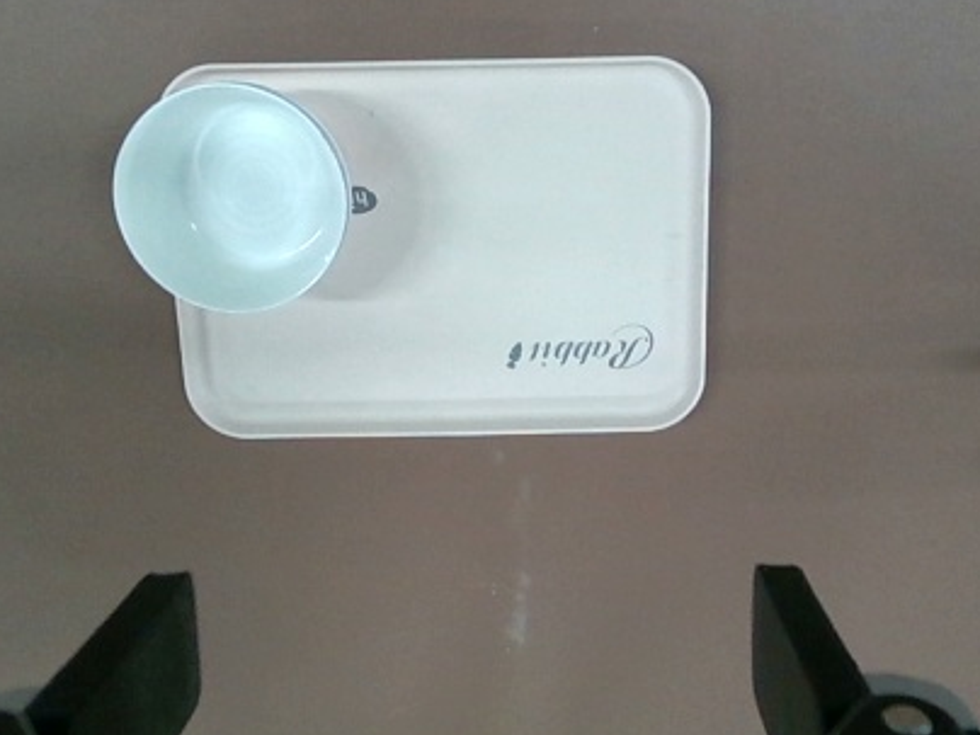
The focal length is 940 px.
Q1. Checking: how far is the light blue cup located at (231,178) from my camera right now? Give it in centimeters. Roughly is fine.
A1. 52 centimeters

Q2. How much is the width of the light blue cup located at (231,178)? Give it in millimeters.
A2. 117 millimeters

